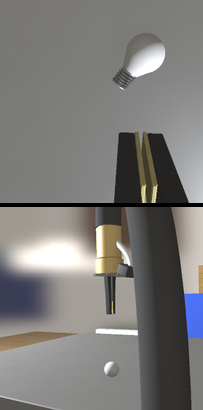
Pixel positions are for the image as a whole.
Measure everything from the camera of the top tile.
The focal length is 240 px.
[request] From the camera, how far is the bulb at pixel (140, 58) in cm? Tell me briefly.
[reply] Roughly 19.9 cm.
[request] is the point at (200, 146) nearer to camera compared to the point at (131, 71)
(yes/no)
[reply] No.
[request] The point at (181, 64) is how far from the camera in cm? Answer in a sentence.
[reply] The depth is 23.2 cm.
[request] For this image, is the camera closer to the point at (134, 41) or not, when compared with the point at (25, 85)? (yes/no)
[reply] Yes.
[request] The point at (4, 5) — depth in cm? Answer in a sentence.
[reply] The depth is 22.6 cm.
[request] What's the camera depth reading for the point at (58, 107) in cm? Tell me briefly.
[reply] 26.0 cm or so.
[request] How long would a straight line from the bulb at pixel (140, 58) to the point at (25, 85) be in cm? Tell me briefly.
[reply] Best guess: 12.5 cm.
